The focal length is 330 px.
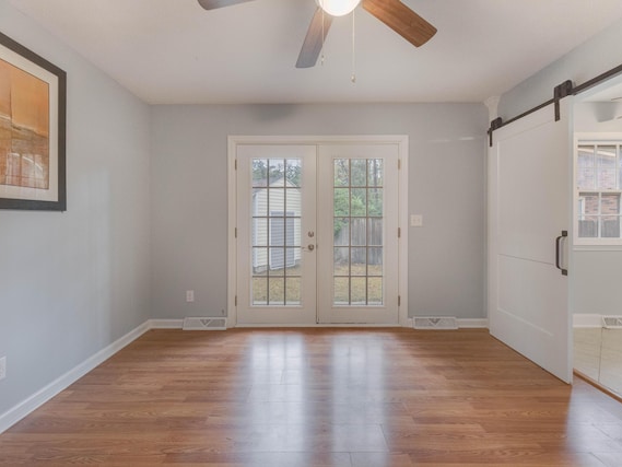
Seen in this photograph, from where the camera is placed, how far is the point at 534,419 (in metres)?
1.95

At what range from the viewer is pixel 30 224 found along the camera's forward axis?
81.5 inches

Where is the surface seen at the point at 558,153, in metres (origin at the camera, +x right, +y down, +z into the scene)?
(1.83, -0.59, 2.45)

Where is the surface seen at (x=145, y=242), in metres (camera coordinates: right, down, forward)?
(-1.76, 0.09, 3.57)

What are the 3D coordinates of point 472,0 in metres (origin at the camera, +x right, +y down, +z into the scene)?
(0.93, -1.33, 1.90)

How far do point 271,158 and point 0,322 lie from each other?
258 cm

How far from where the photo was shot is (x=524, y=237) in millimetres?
2864

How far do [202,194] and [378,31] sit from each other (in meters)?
2.38

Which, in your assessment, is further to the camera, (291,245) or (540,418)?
(291,245)

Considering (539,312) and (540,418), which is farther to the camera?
(539,312)

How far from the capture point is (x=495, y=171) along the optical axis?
3272 mm

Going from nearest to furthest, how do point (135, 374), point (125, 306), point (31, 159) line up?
point (31, 159)
point (135, 374)
point (125, 306)

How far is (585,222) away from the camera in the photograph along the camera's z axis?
3.73 m

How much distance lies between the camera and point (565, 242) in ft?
7.81

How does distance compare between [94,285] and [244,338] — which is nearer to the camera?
[94,285]

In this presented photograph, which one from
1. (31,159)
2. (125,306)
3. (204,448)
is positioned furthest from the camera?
(125,306)

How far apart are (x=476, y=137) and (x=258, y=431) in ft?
11.4

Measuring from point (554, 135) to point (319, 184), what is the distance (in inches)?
82.6

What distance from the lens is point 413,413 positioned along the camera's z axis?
78.9 inches

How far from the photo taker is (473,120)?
11.8 feet

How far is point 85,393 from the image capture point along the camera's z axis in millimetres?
2288

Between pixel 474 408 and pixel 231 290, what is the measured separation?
254 cm

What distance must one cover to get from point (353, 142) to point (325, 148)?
1.03 ft
